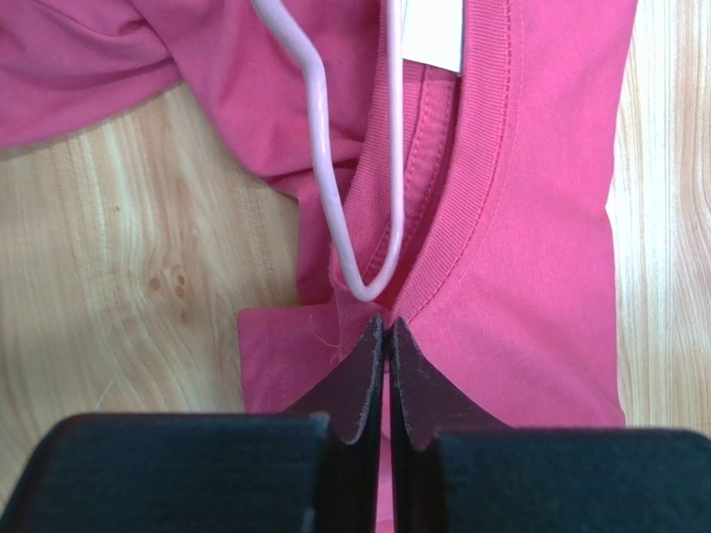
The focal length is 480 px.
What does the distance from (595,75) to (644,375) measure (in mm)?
141

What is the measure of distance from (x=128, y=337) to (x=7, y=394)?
0.061 m

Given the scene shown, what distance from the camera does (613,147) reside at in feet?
0.614

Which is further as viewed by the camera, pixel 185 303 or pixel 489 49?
pixel 185 303

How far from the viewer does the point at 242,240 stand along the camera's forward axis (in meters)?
0.207

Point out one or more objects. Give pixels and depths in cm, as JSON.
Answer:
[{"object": "t-shirt", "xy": [535, 278], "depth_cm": 18.2}]

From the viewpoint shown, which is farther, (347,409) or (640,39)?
(640,39)

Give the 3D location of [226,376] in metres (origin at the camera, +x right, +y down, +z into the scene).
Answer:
(-0.058, 0.050, 0.221)

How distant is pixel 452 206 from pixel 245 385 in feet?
0.365

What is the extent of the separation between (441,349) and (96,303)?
0.487ft

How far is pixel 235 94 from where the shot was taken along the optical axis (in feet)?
0.572

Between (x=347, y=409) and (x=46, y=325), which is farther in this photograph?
(x=46, y=325)

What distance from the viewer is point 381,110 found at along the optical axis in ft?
0.502

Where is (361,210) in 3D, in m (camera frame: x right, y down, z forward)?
(0.002, -0.019, 0.162)

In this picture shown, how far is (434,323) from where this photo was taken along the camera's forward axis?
0.551 feet

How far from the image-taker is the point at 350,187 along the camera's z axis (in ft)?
0.531

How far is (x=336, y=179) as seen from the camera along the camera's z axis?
7.01 inches

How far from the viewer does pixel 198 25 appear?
0.539 ft
